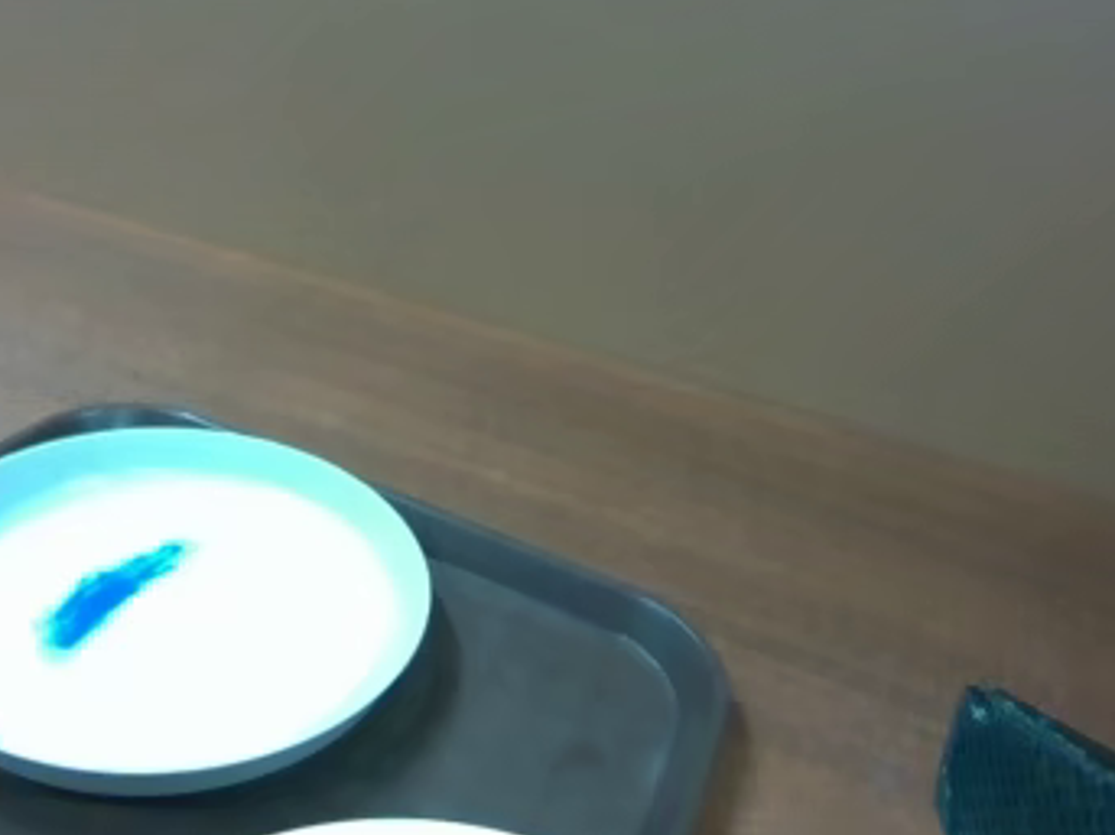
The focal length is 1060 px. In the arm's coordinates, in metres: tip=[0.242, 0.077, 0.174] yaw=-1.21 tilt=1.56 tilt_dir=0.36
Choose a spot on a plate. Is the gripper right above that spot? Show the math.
Plate: at (154, 592)
Where the gripper would land: below the image
Gap right in the image ≈ -0.077 m
Gap up in the image ≈ 0.236 m
Image right, in the arm's axes = (cos(yaw), sin(yaw)) = (cos(-1.21), sin(-1.21)) = (0.353, -0.936)
Image up, in the arm's axes = (-sin(yaw), cos(yaw)) = (0.936, 0.353)
Move = gap right × image right + gap up × image up = -0.077 × (0.353, -0.936) + 0.236 × (0.936, 0.353) = (0.194, 0.155) m
Goal = tip + move = (0.242, 0.077) + (0.194, 0.155) = (0.436, 0.232) m
Distance to move = √(0.194² + 0.155²) = 0.248 m
Lined up (within 0.02 m)? 0.248 ≥ 0.02, so no
